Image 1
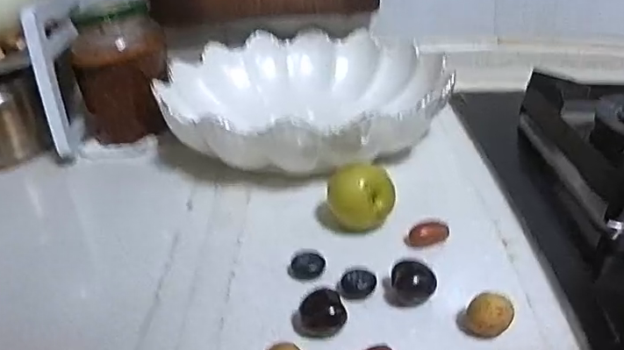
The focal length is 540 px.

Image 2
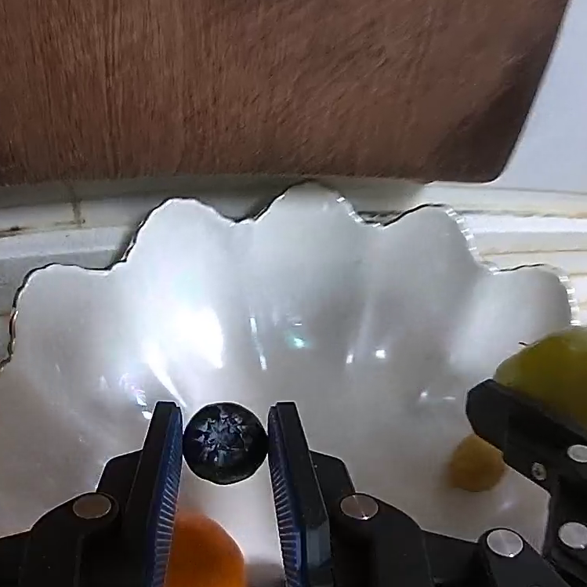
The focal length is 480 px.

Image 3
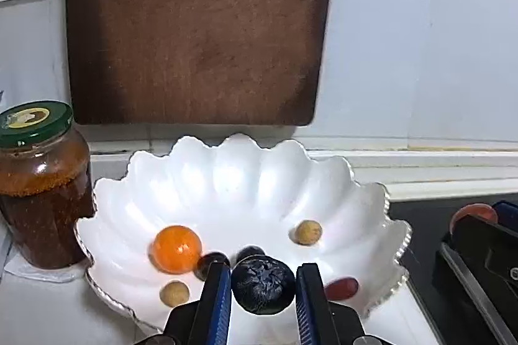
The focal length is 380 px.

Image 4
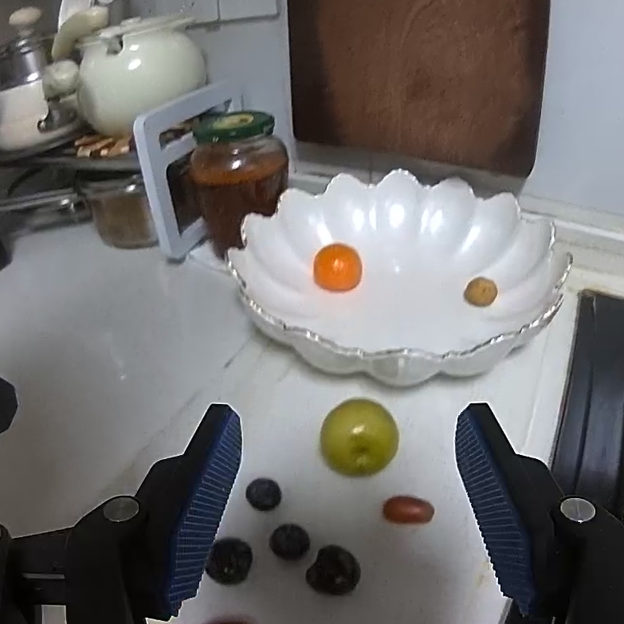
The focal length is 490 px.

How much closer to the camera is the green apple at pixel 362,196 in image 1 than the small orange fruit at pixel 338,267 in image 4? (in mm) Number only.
71
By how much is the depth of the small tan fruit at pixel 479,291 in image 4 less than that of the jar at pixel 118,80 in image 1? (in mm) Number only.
91
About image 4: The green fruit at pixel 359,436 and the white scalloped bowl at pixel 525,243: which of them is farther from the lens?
white scalloped bowl
